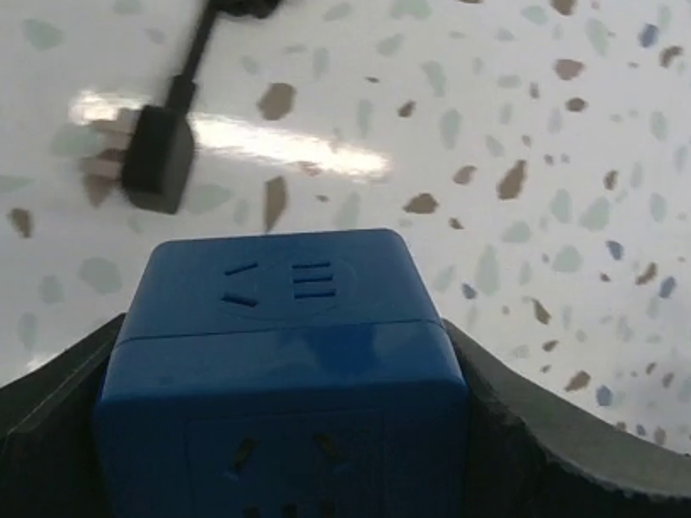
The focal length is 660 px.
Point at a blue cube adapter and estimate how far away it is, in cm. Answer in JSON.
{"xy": [280, 415], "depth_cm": 9.9}
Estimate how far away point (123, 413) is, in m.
0.10
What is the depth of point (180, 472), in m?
0.10
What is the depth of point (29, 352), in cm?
26.1
